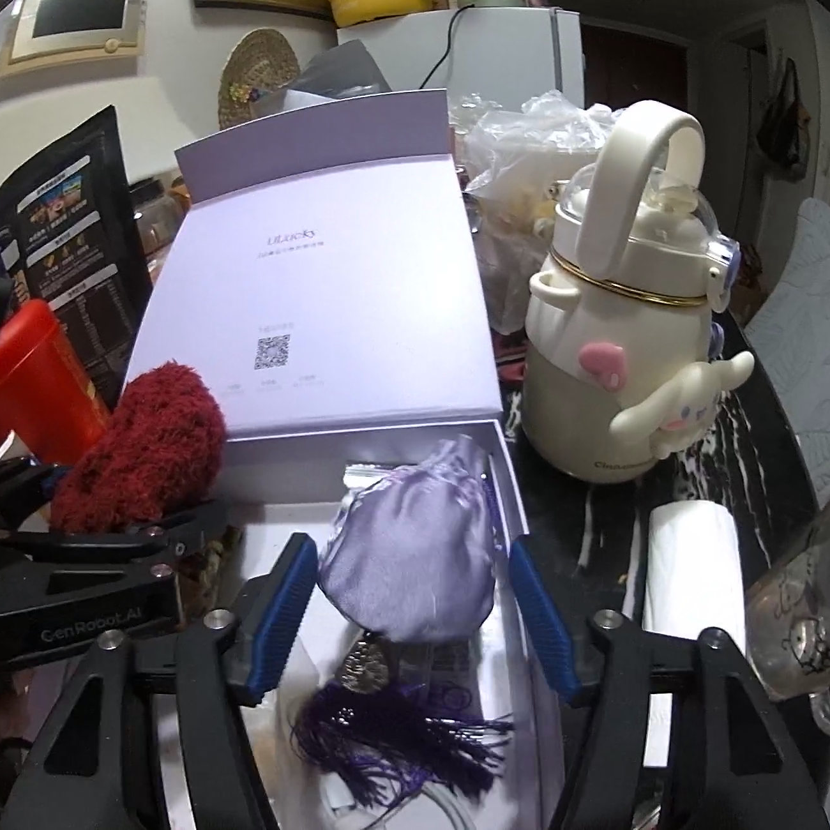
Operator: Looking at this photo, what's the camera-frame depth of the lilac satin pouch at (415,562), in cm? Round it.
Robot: about 12 cm
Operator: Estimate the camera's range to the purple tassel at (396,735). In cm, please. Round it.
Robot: about 11 cm
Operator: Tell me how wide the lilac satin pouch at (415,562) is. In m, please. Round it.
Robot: about 0.05 m
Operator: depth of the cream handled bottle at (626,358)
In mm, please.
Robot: about 140 mm
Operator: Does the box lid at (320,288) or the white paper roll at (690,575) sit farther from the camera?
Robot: the box lid
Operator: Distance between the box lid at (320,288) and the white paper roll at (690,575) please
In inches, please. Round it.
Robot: about 10 in
